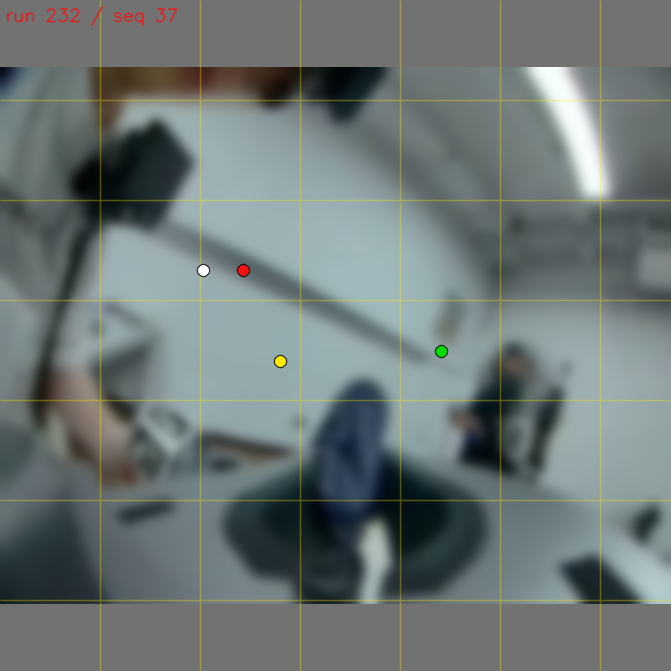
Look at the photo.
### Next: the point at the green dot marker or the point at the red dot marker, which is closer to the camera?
The point at the red dot marker

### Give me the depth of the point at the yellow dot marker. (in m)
Roughly 1.59 metres

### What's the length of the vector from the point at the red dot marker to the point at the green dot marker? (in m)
Roughly 2.12 metres

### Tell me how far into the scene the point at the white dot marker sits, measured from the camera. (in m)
Roughly 1.33 metres

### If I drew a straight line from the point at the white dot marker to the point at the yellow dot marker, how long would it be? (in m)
Roughly 0.93 metres

